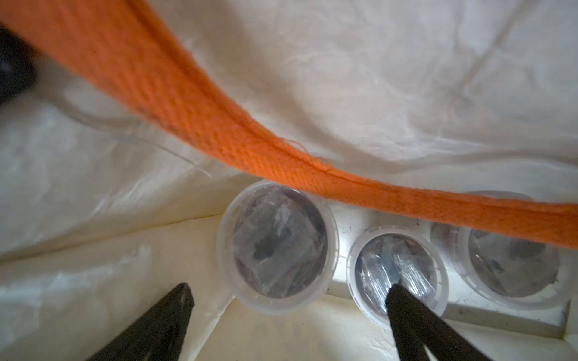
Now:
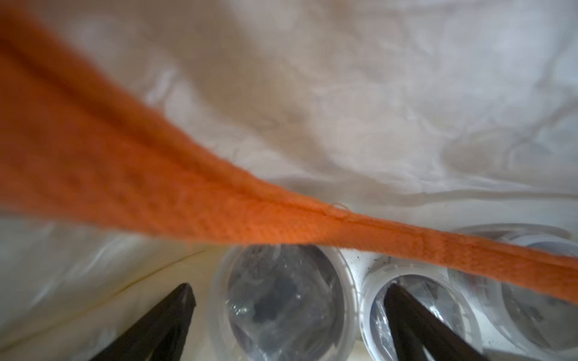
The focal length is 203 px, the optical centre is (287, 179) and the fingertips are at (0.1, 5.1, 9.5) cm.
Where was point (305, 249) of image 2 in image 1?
[297, 201]
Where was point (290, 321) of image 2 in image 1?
[284, 257]
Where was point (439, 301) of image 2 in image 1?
[416, 256]
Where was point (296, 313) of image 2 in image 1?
[288, 251]
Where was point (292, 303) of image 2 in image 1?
[285, 243]
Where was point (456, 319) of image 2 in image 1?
[430, 271]
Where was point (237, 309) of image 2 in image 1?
[241, 248]
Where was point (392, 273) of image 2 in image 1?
[375, 233]
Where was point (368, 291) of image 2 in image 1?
[354, 249]
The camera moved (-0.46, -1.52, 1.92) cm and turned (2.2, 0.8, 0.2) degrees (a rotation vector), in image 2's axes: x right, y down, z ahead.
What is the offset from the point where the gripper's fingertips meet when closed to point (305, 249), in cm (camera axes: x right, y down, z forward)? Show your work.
In image 1: (297, 201)
Lens distortion: small
Corrected for the turn = (297, 201) rotated by (-2.2, -0.8, -0.2) degrees = (294, 209)
Shift in y = 209 - 249 = -40 px
Pixels from centre = 209 - 179 = 30 px
Depth = (focal length × move down - pixels from centre × move ahead) / shift = (203 × (-1.52) - 30 × 1.92) / (-40) = (-308.56 - 57.6) / (-40) = -366.16 / (-40) = 9.2 cm
Right of the camera ≈ 0.8 cm
Down from the camera ≈ 2.9 cm
Offset = (right, down, depth) - fingertips = (0.8, 2.9, 9.2) - (0.1, 5.1, 9.5) = (0.7, -2.2, -0.3) cm
Would the fingertips close on that exact spot? no
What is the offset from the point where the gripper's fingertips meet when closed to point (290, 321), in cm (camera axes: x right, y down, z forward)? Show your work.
In image 1: (284, 257)
Lens distortion: small
Corrected for the turn = (284, 257) rotated by (-2.2, -0.8, -0.2) degrees = (281, 266)
Shift in y = 266 - 321 = -55 px
Pixels from centre = 266 - 179 = 87 px
Depth = (focal length × move down - pixels from centre × move ahead) / shift = (203 × (-1.52) - 87 × 1.92) / (-55) = (-308.56 - 167.04) / (-55) = -475.6 / (-55) = 8.6 cm
Right of the camera ≈ 0.2 cm
Down from the camera ≈ 5.6 cm
Offset = (right, down, depth) - fingertips = (0.2, 5.6, 8.6) - (0.1, 5.1, 9.5) = (0.1, 0.5, -0.9) cm
Would the fingertips close on that exact spot? yes
